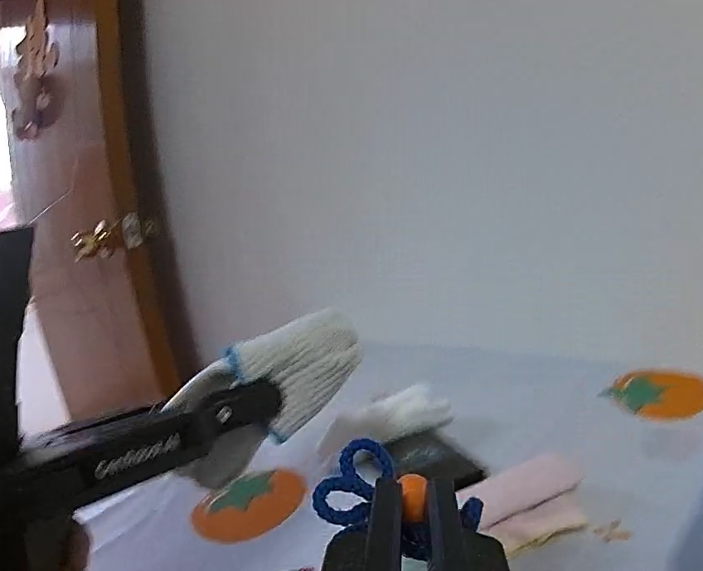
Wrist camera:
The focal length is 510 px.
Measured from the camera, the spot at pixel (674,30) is 31.2 cm away.
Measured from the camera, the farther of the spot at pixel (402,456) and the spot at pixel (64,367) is the spot at pixel (64,367).
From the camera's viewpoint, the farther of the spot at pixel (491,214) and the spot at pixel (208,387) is the spot at pixel (491,214).
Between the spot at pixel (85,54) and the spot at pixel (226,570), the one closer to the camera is the spot at pixel (226,570).
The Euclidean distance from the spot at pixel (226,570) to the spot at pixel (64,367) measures 119.3 cm.
